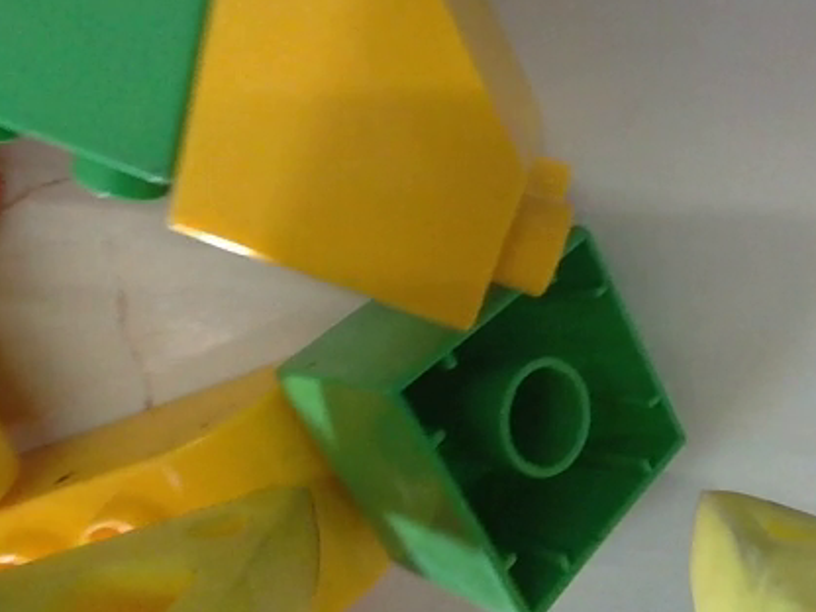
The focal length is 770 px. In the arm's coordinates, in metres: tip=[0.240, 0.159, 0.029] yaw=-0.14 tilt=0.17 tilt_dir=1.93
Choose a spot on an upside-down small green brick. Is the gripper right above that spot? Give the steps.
Upside-down small green brick: pixel (510, 448)
Where the gripper would land: (507, 526)
Error right in the picture ≈ 0.001 m
Error up in the picture ≈ 0.015 m
Picture right, in the arm's axes = (cos(yaw), sin(yaw)) = (cos(-0.14), sin(-0.14)) = (0.990, -0.140)
Picture up, in the arm's axes = (-sin(yaw), cos(yaw)) = (0.140, 0.990)
Move = error right · picture right + error up · picture up = 0.001 · (0.990, -0.140) + 0.015 · (0.140, 0.990) = (0.003, 0.015) m
Goal = tip + move = (0.240, 0.159) + (0.003, 0.015) = (0.243, 0.174) m
Length of the move = √(0.003² + 0.015²) = 0.015 m
Lined up (within 0.02 m)? 0.015 < 0.02, so yes
